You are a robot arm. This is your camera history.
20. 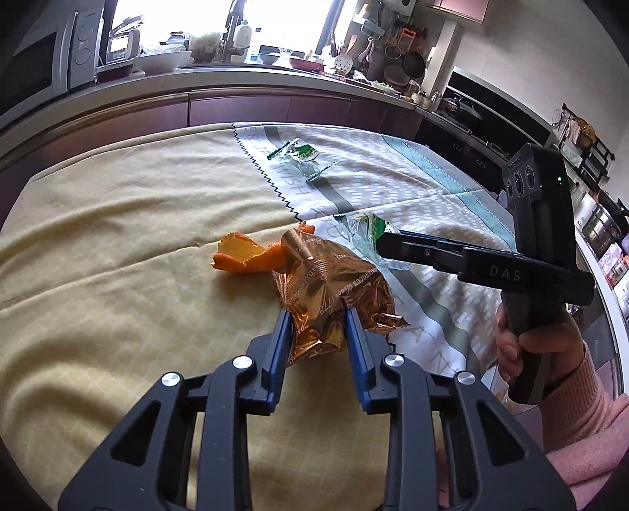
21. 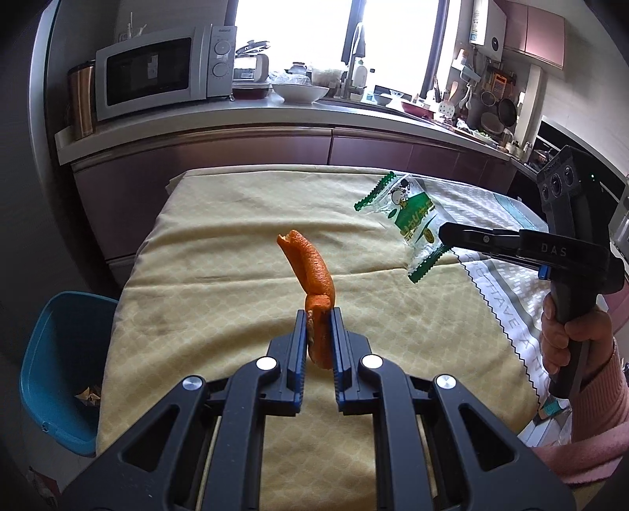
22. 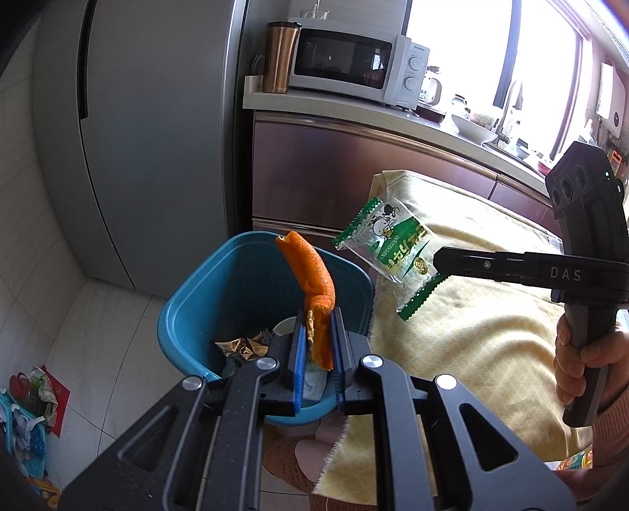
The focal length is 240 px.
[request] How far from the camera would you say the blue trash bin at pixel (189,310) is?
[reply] 23 cm
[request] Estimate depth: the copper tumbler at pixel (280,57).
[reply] 45 cm
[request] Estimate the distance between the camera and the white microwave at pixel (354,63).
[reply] 56 cm
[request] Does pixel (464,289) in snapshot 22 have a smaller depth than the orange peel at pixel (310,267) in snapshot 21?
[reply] no
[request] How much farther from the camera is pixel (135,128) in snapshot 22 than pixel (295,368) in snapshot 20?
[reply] 29 cm
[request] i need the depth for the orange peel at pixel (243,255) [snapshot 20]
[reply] 16 cm
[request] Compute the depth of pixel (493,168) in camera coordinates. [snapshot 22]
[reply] 56 cm
